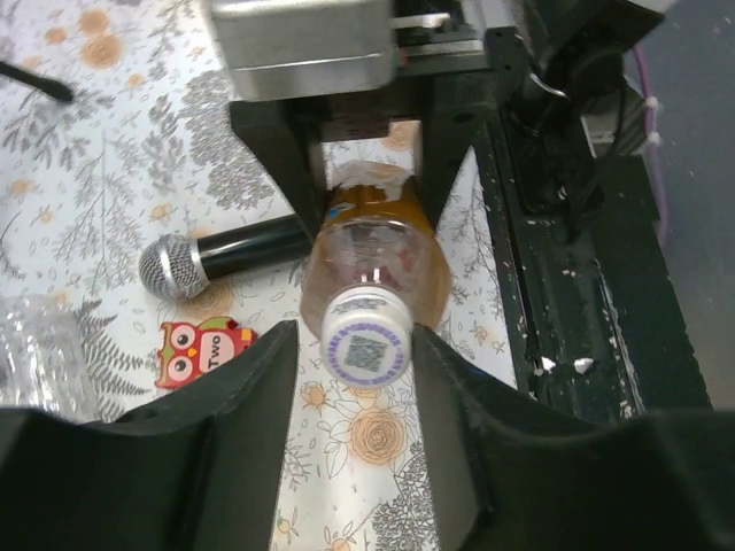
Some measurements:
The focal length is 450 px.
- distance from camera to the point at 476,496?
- ~7.0 centimeters.
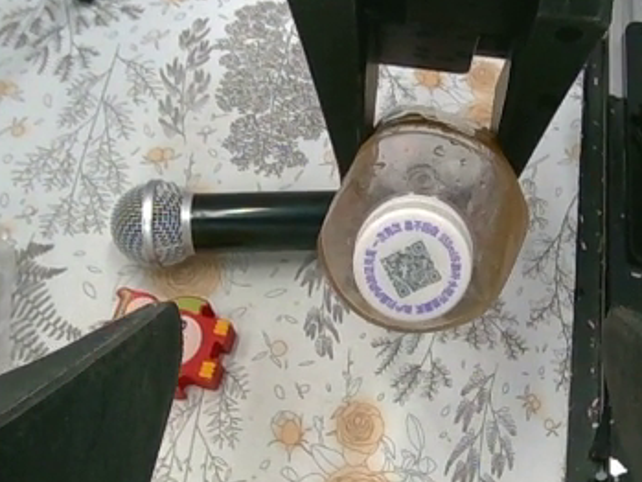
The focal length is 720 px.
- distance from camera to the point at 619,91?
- ~49.1 centimeters.
